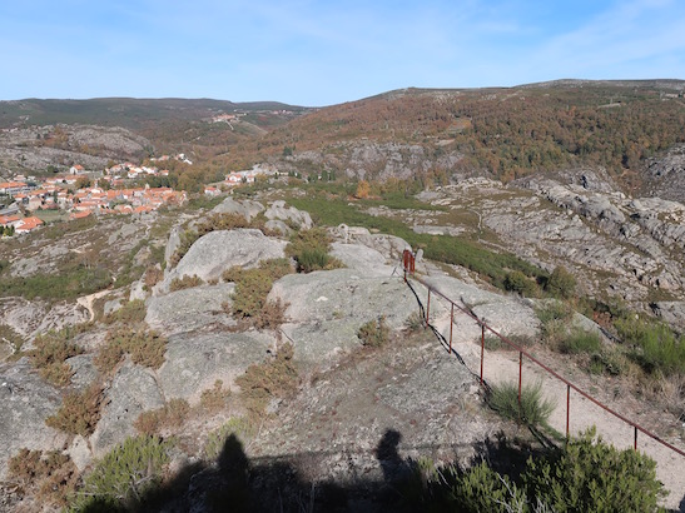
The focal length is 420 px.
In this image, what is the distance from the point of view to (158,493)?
718 centimetres

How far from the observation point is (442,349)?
988 centimetres

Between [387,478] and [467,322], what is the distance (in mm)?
5774

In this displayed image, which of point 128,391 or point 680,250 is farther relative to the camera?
point 680,250

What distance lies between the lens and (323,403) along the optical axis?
8.89 meters

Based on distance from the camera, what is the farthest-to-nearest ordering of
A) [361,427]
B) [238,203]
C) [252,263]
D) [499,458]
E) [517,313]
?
[238,203] > [252,263] > [517,313] > [361,427] > [499,458]

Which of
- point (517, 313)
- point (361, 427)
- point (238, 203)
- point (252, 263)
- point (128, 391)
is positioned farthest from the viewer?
point (238, 203)

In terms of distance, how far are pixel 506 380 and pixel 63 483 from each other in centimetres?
866

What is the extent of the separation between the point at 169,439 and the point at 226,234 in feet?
32.4

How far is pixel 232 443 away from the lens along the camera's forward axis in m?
8.02

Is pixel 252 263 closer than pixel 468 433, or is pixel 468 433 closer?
pixel 468 433

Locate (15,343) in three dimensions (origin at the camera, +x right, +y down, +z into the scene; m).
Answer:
(-25.36, 6.82, 35.97)

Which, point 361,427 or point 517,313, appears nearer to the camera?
point 361,427

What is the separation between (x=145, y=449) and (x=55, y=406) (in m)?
3.04

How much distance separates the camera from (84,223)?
65.4m

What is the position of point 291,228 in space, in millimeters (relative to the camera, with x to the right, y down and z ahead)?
(-2580, -1455, 22346)

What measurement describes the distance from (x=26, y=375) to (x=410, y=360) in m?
8.47

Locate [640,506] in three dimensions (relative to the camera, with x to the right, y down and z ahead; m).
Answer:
(2.95, 2.48, 3.93)

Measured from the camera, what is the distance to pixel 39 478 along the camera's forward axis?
844cm

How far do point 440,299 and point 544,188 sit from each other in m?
70.5

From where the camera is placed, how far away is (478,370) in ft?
29.6

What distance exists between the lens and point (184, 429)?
889 cm

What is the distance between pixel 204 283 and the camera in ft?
50.5
